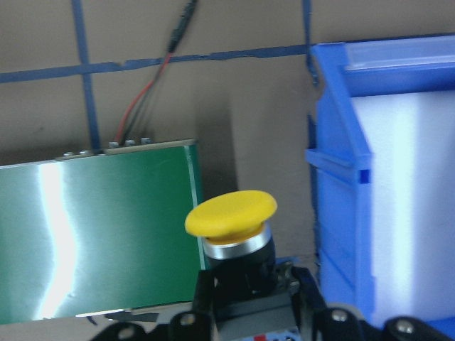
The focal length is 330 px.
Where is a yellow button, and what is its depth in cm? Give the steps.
Location: (232, 217)
Endpoints: (185, 229), (276, 206)
Apparent span = sqrt((276 - 185)^2 + (229 - 206)^2) = 94 px
Physical span ≈ 4.1 cm
Depth = focal length * physical span / apparent span = 330 * 4.1 / 94 = 14.4 cm
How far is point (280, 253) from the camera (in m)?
0.391
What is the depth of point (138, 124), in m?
0.359
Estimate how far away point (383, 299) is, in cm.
37.1
